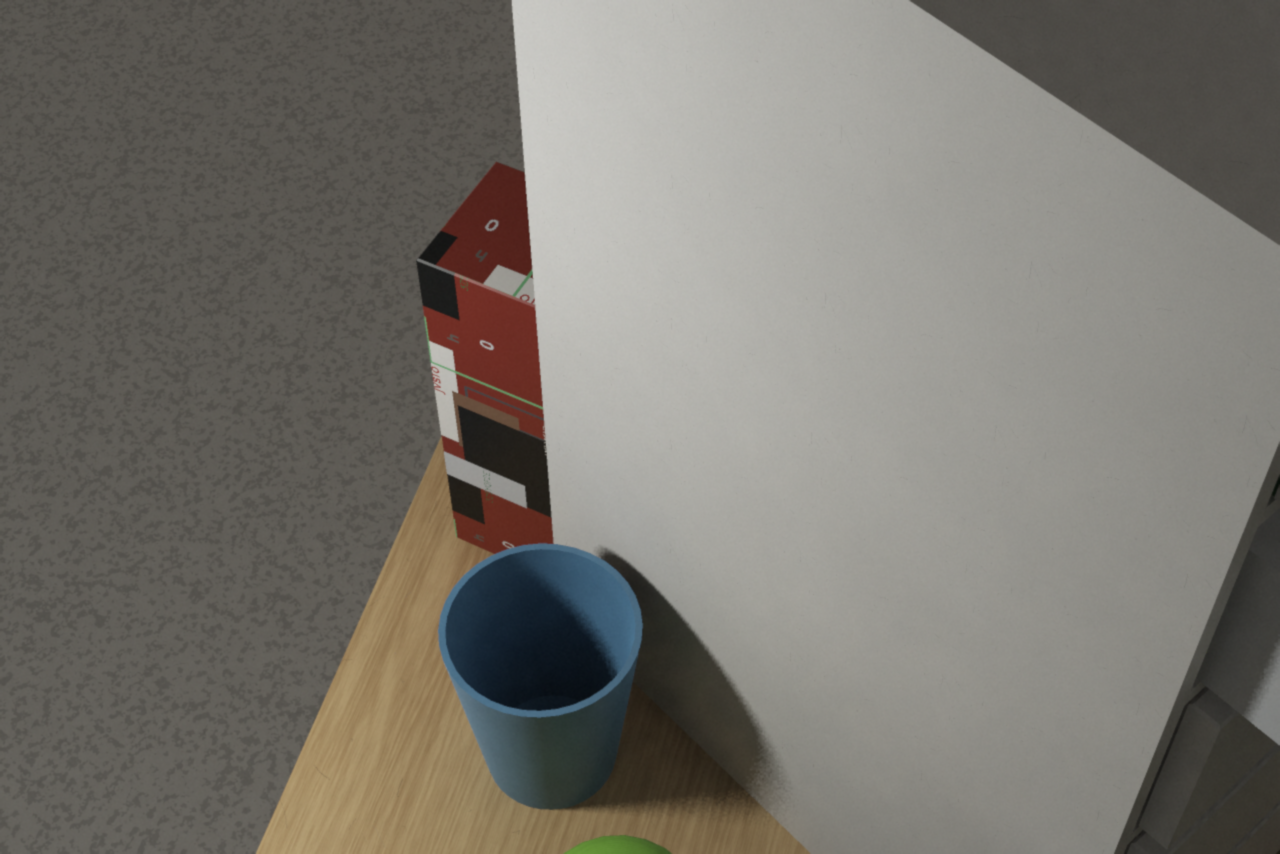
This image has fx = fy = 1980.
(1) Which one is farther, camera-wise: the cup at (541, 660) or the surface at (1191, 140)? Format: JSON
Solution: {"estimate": "cup at (541, 660)"}
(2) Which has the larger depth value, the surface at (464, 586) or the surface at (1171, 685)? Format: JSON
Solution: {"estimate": "surface at (464, 586)"}
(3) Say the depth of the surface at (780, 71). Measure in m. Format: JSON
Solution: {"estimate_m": 0.564}
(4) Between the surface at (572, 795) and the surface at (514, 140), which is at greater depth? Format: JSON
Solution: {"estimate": "surface at (514, 140)"}
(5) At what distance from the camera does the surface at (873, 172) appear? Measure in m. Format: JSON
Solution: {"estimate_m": 0.556}
